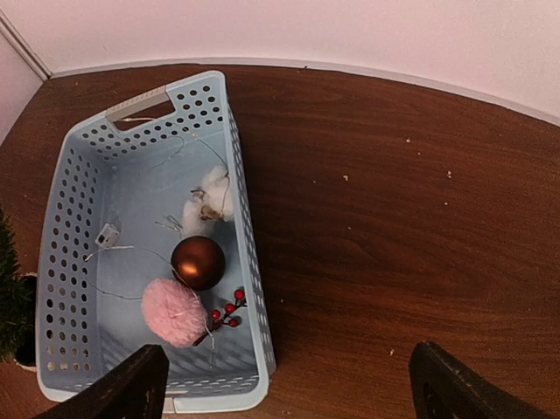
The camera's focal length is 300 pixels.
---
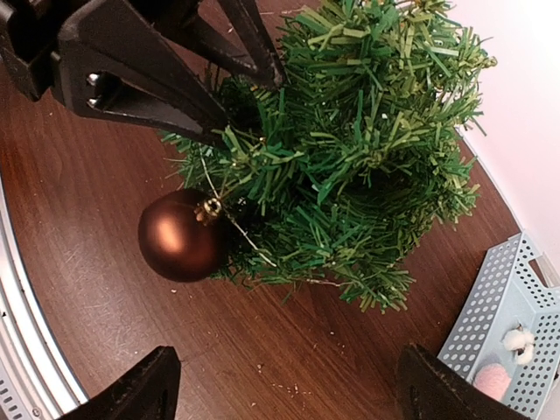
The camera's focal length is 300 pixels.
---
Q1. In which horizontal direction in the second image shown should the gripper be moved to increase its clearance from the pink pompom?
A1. left

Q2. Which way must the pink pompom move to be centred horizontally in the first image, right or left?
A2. right

